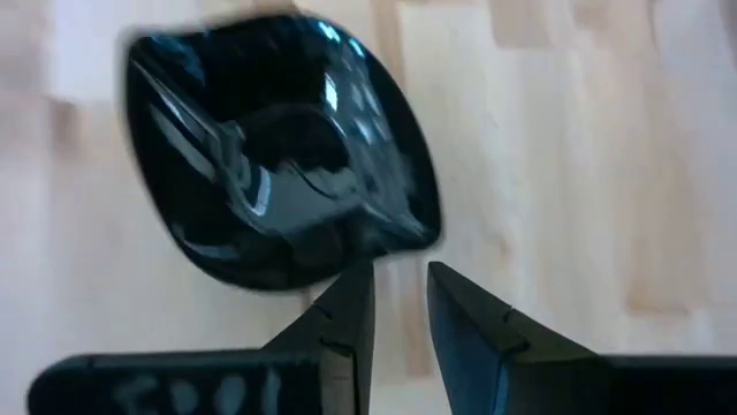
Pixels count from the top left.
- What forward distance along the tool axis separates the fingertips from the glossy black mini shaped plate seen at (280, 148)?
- 2.4 cm.
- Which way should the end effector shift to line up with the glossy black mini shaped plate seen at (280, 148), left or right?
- Left.
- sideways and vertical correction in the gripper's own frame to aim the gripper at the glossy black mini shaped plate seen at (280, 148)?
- 4.0 cm left / 3.3 cm up.
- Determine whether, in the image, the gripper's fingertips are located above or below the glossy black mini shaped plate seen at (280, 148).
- Below.
